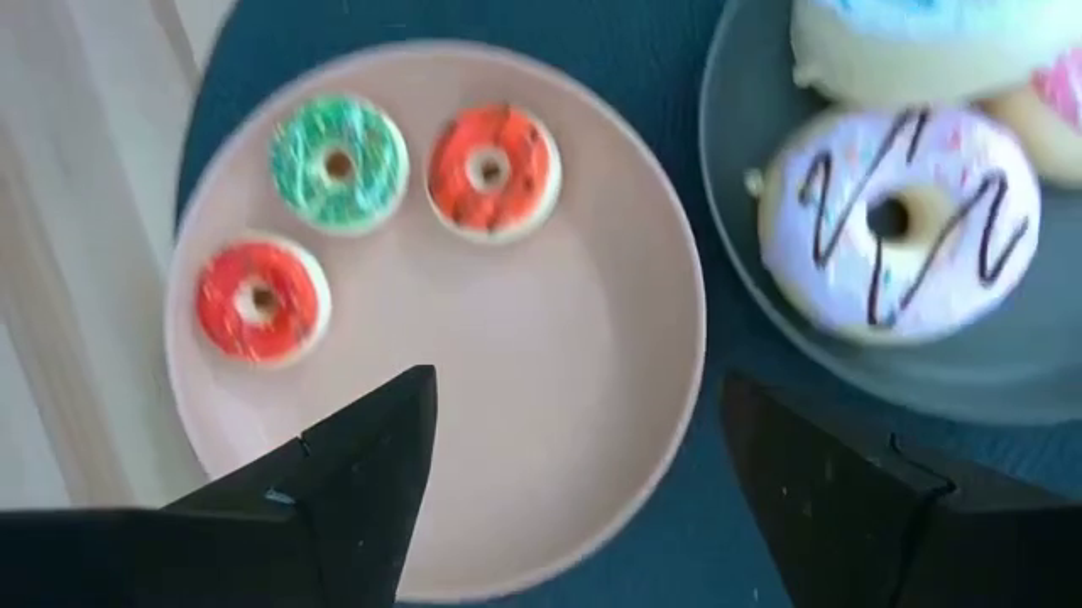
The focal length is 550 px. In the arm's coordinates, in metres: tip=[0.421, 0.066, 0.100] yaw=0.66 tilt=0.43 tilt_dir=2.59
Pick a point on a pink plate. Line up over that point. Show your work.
Pink plate: pixel (558, 355)
Where the gripper would land: (609, 364)
Offset right in the image: about -0.020 m
Offset up in the image: about 0.003 m
Image right, in the arm's axes = (cos(yaw), sin(yaw)) = (cos(0.66), sin(0.66)) = (0.790, 0.613)
Image up, in the arm's axes = (-sin(yaw), cos(yaw)) = (-0.613, 0.790)
Move = offset right * image right + offset up * image up = -0.020 * (0.790, 0.613) + 0.003 * (-0.613, 0.790) = (-0.018, -0.010) m
Goal = tip + move = (0.421, 0.066) + (-0.018, -0.010) = (0.403, 0.056) m
Distance to move = sqrt((-0.018)^2 + (-0.010)^2) = 0.021 m
Already lined up (within 0.02 m)? 0.021 >= 0.02, so no
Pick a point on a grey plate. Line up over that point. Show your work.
Grey plate: pixel (1015, 363)
Where the gripper would land: (609, 364)
Offset right in the image: about 0.142 m
Offset up in the image: about 0.001 m
Image right, in the arm's axes = (cos(yaw), sin(yaw)) = (cos(0.66), sin(0.66)) = (0.790, 0.613)
Image up, in the arm's axes = (-sin(yaw), cos(yaw)) = (-0.613, 0.790)
Move = offset right * image right + offset up * image up = 0.142 * (0.790, 0.613) + 0.001 * (-0.613, 0.790) = (0.112, 0.088) m
Goal = tip + move = (0.421, 0.066) + (0.112, 0.088) = (0.533, 0.154) m
Distance to move = sqrt(0.112^2 + 0.088^2) = 0.142 m
Already lined up (within 0.02 m)? 0.142 >= 0.02, so no
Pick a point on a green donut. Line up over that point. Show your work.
Green donut: pixel (338, 161)
Where the gripper would land: (609, 364)
Offset right in the image: about -0.098 m
Offset up in the image: about 0.073 m
Image right, in the arm's axes = (cos(yaw), sin(yaw)) = (cos(0.66), sin(0.66)) = (0.790, 0.613)
Image up, in the arm's axes = (-sin(yaw), cos(yaw)) = (-0.613, 0.790)
Move = offset right * image right + offset up * image up = -0.098 * (0.790, 0.613) + 0.073 * (-0.613, 0.790) = (-0.122, -0.002) m
Goal = tip + move = (0.421, 0.066) + (-0.122, -0.002) = (0.299, 0.064) m
Distance to move = sqrt((-0.122)^2 + (-0.002)^2) = 0.122 m
Already lined up (within 0.02 m)? 0.122 >= 0.02, so no
